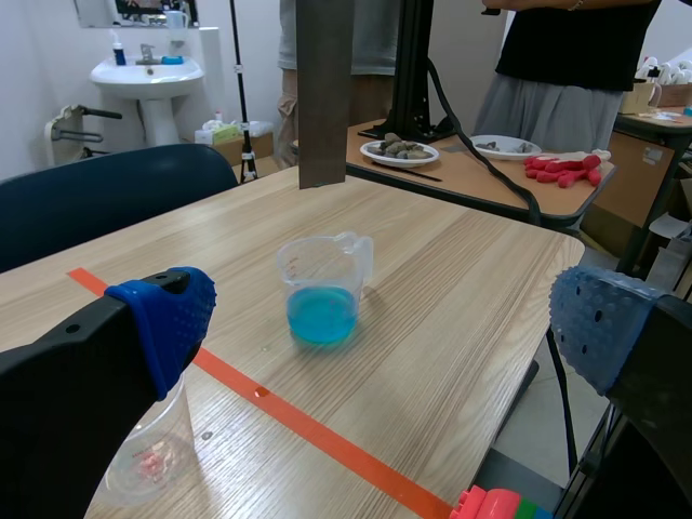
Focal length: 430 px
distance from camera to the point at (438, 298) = 0.520 metres
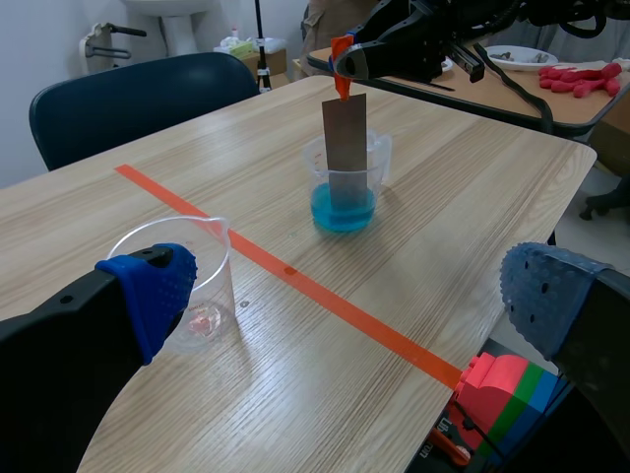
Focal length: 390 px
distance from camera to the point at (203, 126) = 0.679 metres
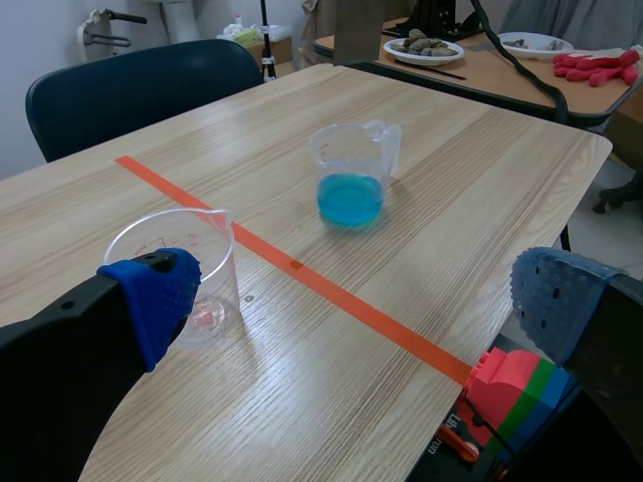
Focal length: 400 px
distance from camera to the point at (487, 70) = 0.823 metres
